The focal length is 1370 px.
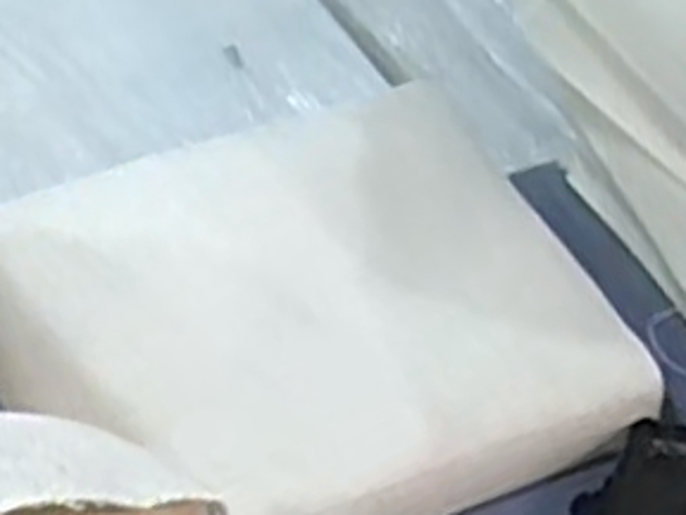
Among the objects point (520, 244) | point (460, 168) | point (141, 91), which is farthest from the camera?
point (141, 91)

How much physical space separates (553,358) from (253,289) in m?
0.238

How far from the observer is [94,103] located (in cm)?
163.7

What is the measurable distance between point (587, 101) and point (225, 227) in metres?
0.318

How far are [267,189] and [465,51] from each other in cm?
58.4

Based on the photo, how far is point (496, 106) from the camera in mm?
1605

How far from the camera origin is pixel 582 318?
39.59 inches

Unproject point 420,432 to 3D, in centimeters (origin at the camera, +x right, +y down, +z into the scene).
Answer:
(5.4, 12.1, 94.4)

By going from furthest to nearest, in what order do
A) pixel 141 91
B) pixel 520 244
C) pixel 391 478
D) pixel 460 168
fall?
pixel 141 91
pixel 460 168
pixel 520 244
pixel 391 478

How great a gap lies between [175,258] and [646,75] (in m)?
0.394

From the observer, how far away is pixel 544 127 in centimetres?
154.2

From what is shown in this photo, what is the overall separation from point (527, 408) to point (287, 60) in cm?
84.5

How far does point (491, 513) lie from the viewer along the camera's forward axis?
980 millimetres

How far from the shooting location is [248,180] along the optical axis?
3.896 ft

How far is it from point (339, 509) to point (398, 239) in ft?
0.816

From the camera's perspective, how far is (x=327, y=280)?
105.6cm

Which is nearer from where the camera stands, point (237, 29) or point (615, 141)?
point (615, 141)

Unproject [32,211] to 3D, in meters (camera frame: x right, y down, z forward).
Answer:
(-0.260, -0.039, 1.149)

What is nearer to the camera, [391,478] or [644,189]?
[391,478]

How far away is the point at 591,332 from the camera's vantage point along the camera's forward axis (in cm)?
99.9

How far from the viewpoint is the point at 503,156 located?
1.517 m

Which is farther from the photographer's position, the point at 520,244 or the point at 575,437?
the point at 520,244

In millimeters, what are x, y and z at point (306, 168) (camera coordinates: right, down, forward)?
(-32, -78, 1197)
